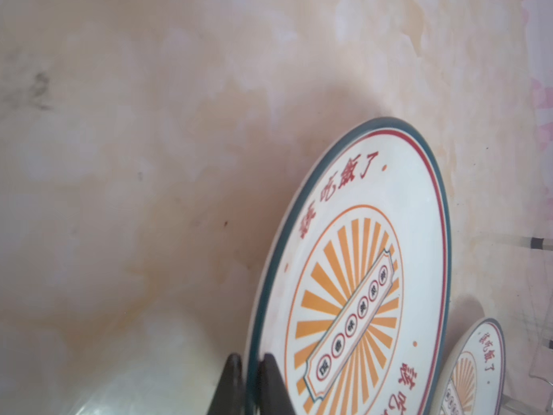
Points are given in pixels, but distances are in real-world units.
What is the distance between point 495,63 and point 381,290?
272 mm

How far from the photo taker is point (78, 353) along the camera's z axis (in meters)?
0.08

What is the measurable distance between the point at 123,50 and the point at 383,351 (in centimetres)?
20.9

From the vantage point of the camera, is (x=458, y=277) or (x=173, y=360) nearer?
(x=173, y=360)

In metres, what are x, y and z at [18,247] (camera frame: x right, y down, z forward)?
(-0.078, 0.011, 0.072)

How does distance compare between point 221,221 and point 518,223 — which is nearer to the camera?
point 221,221

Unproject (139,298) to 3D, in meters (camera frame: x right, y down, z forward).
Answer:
(-0.052, 0.032, 0.095)

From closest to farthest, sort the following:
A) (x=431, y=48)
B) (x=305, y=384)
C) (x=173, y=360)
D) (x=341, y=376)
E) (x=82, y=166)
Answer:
(x=82, y=166)
(x=173, y=360)
(x=305, y=384)
(x=341, y=376)
(x=431, y=48)

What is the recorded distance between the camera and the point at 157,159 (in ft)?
0.32

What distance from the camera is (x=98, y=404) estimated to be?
88mm

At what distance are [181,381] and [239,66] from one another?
0.420 feet

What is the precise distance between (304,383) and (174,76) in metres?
0.14

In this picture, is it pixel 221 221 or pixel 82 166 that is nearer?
pixel 82 166

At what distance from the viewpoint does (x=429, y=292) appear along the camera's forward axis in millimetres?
214

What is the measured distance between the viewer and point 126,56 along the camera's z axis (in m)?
0.09

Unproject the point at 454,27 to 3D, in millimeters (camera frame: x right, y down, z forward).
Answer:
(144, -138, 242)

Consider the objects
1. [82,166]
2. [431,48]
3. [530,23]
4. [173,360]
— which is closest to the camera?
[82,166]

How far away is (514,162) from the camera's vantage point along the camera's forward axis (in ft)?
1.20

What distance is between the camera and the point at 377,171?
157 millimetres

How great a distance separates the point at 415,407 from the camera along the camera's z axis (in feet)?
0.68

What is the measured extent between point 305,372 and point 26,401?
0.11 m

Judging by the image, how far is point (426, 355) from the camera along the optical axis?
215mm

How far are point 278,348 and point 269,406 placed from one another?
0.05 meters
